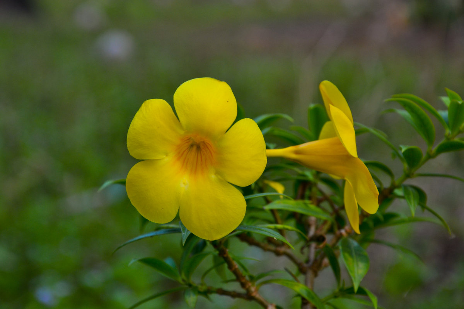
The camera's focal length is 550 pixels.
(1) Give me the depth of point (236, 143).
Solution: approx. 0.229 meters
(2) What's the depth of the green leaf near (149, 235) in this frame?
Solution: approx. 0.257 meters
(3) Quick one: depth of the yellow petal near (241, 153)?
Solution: approx. 0.228 meters
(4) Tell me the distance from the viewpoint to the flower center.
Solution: approx. 0.253 meters
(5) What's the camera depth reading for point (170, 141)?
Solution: approx. 0.239 meters
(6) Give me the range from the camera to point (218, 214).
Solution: approx. 0.226 meters
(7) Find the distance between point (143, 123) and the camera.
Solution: approx. 0.228 meters
